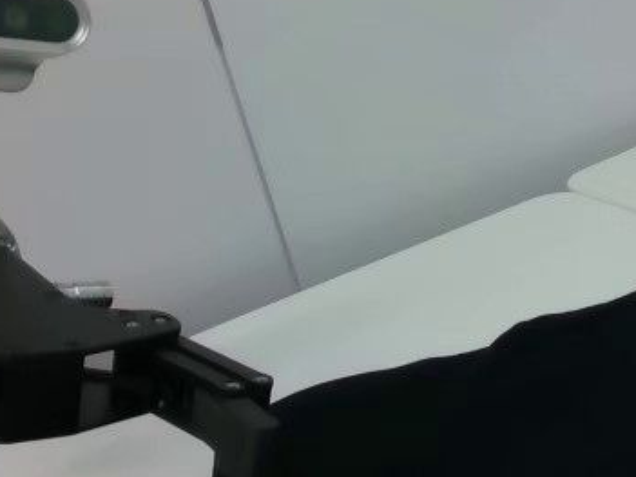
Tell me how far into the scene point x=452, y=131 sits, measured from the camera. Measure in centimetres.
About 85.9 centimetres

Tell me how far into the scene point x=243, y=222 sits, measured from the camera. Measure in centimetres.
About 83.0 centimetres

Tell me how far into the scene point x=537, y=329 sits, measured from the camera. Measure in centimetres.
About 61.9 centimetres

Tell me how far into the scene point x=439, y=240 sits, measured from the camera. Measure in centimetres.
About 81.3 centimetres

